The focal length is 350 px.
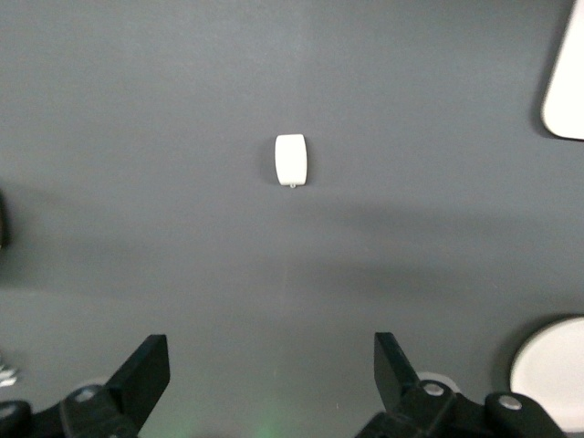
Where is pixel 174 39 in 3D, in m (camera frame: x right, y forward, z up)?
(-0.144, 0.421, 0.220)

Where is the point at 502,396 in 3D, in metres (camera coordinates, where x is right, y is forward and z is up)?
(0.060, 0.101, -0.050)

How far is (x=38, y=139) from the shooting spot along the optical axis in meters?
0.462

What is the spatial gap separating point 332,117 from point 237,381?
1.410 feet

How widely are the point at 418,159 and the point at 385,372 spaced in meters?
0.370

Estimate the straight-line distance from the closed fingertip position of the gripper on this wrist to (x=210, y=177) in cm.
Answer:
34.5

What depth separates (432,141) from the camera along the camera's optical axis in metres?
0.446

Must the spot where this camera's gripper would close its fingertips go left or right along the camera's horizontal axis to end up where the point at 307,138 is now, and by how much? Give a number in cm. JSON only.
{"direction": "right", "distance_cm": 2.7}

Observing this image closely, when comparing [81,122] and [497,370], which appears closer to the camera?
[81,122]

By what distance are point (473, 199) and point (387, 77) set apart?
195 millimetres

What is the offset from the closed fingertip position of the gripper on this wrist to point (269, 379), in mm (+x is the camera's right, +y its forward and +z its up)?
(-30, 397, -187)

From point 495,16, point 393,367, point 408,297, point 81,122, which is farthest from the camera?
point 408,297

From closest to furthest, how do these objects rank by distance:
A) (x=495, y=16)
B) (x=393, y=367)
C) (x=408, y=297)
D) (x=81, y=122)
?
(x=393, y=367) → (x=495, y=16) → (x=81, y=122) → (x=408, y=297)

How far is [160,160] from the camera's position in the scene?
46.5 cm

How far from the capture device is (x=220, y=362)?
1.823ft

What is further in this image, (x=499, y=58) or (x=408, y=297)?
(x=408, y=297)

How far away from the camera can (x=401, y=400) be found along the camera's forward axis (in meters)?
0.106

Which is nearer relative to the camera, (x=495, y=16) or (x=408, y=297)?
(x=495, y=16)

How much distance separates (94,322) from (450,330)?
542 millimetres

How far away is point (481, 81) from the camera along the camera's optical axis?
424mm

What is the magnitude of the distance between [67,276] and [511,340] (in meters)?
0.669

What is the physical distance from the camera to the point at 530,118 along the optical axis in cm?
43.5

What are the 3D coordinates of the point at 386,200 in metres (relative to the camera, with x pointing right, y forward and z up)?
(0.122, 0.470, 0.030)

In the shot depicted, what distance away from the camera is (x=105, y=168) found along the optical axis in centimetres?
47.0

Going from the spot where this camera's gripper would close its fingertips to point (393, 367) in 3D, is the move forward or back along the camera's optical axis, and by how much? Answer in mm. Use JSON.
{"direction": "back", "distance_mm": 43}

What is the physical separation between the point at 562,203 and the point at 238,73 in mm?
453

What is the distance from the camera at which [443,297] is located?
1.672 ft
